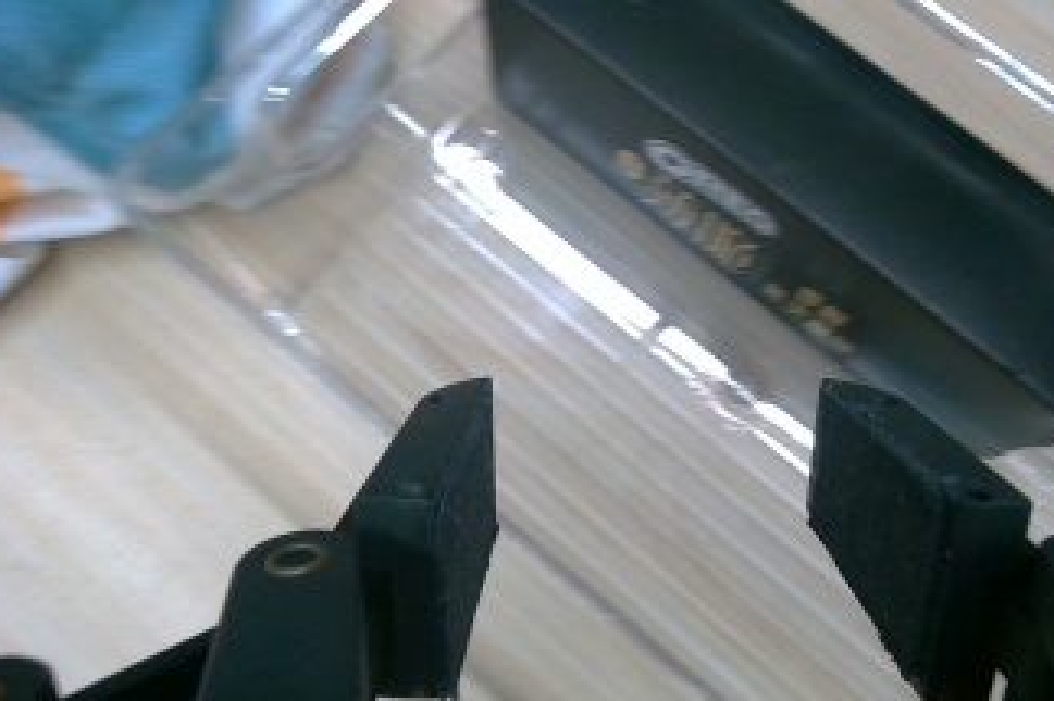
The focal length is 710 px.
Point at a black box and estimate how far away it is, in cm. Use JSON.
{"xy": [983, 308], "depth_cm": 16.3}
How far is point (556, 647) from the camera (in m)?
0.197
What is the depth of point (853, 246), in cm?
16.7
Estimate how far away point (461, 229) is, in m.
0.225
